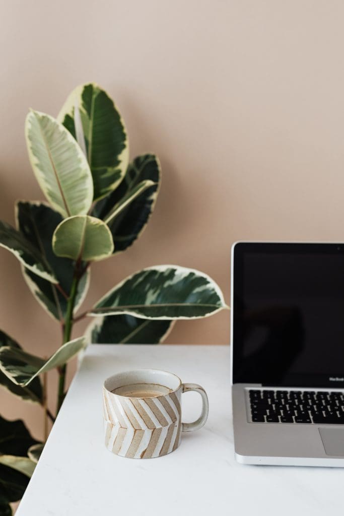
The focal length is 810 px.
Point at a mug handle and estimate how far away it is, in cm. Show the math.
Pixel: (203, 407)
Endpoints: (196, 384), (196, 429)
Span in the image = 429 - 384 = 45 px
True span ≈ 5.0 cm
Depth = focal length · true span / span in the image = 810 · 5.0 / 45 = 90.0 cm
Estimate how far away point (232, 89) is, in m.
1.204
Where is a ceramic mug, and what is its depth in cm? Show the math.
Pixel: (147, 412)
Endpoints: (105, 426), (206, 394)
Span in the image = √((206 - 105)² + (426 - 394)²) = 106 px
True span ≈ 11.1 cm
Depth = focal length · true span / span in the image = 810 · 11.1 / 106 = 84.8 cm
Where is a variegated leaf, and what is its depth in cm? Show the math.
Pixel: (163, 295)
Endpoints: (94, 305), (220, 291)
Span in the image = √((220 - 94)² + (305 - 291)²) = 127 px
True span ≈ 16.8 cm
Depth = focal length · true span / span in the image = 810 · 16.8 / 127 = 107.1 cm
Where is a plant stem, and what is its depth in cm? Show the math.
Pixel: (67, 336)
Endpoints: (56, 414), (77, 264)
Span in the image = √((77 - 56)² + (414 - 264)²) = 151 px
True span ≈ 21.7 cm
Depth = focal length · true span / span in the image = 810 · 21.7 / 151 = 116.4 cm
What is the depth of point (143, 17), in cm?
118.6
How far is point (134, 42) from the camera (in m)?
1.192
